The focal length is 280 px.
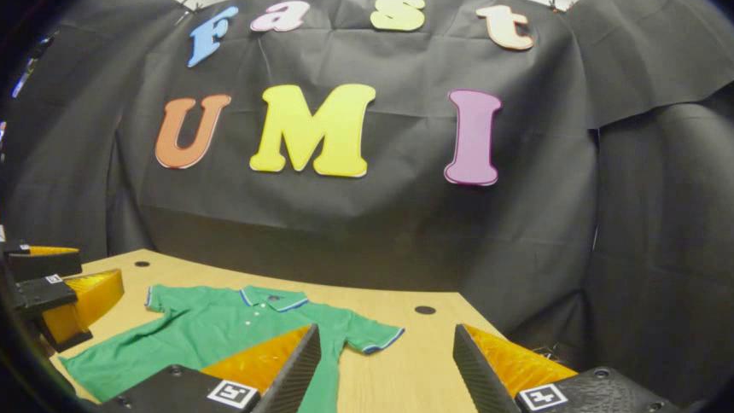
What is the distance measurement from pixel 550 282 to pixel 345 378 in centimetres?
64.7

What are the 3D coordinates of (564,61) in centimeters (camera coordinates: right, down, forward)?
(66.3, -58.1, 62.6)

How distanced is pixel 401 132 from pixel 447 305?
55.5 cm

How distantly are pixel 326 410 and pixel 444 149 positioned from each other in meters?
0.705

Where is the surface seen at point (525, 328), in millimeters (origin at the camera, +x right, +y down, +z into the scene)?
(485, 436, 666)

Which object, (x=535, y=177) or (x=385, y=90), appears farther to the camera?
(x=385, y=90)

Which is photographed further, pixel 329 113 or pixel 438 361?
pixel 329 113

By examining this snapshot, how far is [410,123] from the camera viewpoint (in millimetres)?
735

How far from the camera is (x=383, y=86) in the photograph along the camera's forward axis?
75.4 cm

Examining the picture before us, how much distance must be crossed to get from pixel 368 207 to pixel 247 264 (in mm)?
424

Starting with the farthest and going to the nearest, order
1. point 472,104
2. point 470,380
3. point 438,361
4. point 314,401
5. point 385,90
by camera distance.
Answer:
point 385,90, point 472,104, point 438,361, point 314,401, point 470,380

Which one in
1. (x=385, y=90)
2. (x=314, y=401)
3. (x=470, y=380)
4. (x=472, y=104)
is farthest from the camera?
(x=385, y=90)

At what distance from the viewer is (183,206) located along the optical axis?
0.753 m

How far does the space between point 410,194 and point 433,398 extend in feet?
1.824

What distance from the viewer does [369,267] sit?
768 millimetres

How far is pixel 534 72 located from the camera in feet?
2.124

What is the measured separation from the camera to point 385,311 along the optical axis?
0.630 m

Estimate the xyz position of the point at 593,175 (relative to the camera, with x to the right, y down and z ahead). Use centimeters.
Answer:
(65.8, -11.0, 59.1)

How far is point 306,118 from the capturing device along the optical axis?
0.758m

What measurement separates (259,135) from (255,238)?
0.351 m

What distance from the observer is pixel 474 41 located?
0.724 meters

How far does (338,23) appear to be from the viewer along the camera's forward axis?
779mm

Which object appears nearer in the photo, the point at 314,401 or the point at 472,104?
the point at 314,401
